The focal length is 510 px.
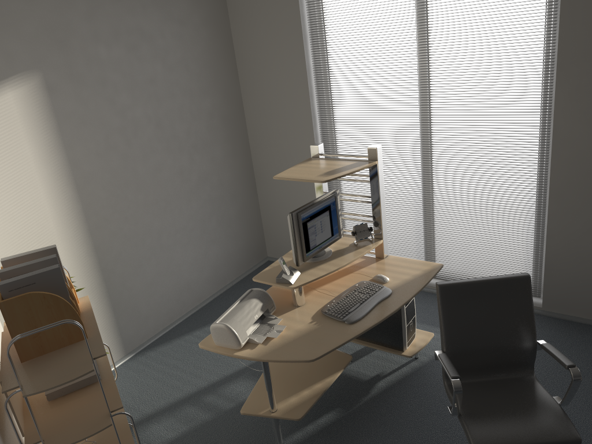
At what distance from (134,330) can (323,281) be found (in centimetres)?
179

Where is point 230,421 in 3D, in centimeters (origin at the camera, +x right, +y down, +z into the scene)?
(-44, 133, 343)

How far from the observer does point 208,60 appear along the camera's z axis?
4631mm

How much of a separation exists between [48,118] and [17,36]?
1.75 ft

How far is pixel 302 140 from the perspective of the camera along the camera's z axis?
4.83 metres

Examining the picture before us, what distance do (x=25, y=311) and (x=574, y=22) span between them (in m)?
3.48

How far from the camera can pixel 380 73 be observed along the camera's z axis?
422 cm

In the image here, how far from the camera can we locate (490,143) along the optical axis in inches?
154

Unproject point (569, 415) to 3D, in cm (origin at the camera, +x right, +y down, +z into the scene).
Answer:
(166, 118, 311)

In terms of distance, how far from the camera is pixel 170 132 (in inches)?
172

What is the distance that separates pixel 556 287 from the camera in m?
3.98

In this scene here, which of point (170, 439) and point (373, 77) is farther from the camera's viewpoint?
point (373, 77)

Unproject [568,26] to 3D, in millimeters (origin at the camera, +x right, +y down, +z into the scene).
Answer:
(1749, -1259, 3297)

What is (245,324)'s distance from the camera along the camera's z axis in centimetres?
296

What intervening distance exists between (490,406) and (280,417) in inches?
46.5

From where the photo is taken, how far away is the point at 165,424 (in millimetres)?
3487

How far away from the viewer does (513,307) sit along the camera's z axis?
2.68m

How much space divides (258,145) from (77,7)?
2090mm

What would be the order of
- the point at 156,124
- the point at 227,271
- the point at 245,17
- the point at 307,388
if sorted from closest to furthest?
1. the point at 307,388
2. the point at 156,124
3. the point at 245,17
4. the point at 227,271

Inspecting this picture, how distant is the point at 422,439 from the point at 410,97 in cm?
254

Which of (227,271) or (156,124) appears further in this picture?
(227,271)

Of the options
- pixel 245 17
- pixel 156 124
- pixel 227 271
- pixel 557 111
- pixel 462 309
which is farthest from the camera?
pixel 227 271
